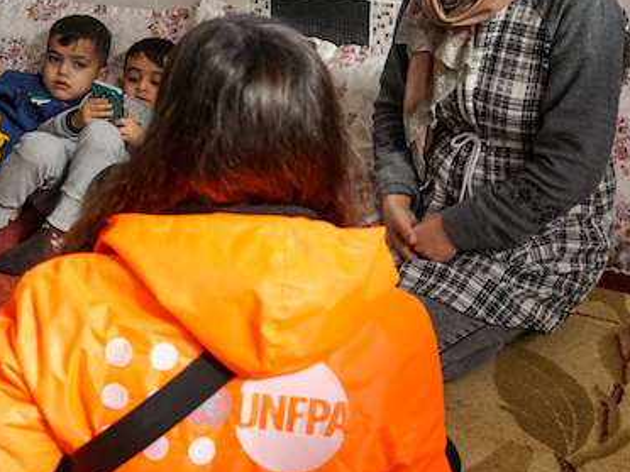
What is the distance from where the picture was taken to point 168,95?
1038 mm

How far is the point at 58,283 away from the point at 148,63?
165cm

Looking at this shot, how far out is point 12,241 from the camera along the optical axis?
2522 mm

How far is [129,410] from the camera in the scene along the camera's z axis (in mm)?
983

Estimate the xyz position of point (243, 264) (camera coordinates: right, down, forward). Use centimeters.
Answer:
(-6, 2, 95)

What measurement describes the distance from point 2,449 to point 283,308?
0.88 ft

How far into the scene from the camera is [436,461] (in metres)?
1.14

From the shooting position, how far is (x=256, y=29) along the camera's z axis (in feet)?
3.39

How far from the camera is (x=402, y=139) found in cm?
221

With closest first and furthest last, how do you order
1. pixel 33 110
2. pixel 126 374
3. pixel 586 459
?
pixel 126 374 < pixel 586 459 < pixel 33 110

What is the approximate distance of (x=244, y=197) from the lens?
1.04 m

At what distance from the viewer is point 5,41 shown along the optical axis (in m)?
2.91

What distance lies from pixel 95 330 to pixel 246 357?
0.13m

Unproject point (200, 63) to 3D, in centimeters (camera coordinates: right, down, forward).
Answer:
(-10, -15, 101)

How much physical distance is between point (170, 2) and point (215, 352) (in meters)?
2.02

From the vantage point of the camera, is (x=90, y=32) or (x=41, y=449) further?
(x=90, y=32)

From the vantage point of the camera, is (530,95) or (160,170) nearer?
(160,170)

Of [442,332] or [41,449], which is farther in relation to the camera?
[442,332]

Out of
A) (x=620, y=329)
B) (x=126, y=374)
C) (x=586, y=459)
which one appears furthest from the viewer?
(x=620, y=329)

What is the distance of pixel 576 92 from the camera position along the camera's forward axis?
1885mm

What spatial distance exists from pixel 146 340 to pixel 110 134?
1.53m

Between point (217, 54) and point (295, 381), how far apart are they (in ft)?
0.96

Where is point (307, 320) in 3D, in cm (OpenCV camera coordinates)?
(-1, 7, 96)
